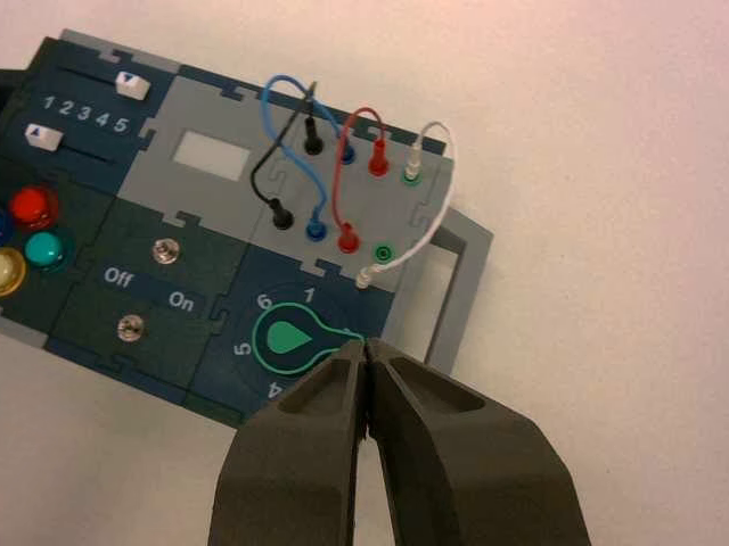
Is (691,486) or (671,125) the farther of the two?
(671,125)

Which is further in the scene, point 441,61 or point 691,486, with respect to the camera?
point 441,61

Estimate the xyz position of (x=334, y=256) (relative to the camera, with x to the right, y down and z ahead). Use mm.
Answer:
(-20, -11, 313)

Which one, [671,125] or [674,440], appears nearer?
[674,440]

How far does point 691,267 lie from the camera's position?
1.257 ft

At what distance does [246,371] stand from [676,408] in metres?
0.306

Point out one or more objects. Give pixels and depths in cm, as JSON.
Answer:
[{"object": "bottom switch", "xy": [129, 328], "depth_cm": 30.1}, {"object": "green knob", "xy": [294, 339], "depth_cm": 27.9}]

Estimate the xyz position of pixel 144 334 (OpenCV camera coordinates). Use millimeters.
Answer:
(-141, 40, 301)

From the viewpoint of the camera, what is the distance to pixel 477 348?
0.371m

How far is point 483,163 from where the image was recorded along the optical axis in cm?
40.3

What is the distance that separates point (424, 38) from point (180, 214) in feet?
0.873

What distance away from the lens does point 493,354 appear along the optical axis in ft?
1.214

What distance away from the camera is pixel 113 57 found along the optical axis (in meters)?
0.342

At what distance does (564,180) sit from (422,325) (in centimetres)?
17.1

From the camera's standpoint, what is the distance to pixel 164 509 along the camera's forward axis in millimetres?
347

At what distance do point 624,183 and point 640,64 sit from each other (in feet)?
0.365

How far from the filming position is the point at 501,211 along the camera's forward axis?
394 millimetres

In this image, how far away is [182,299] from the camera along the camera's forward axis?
30.6 cm
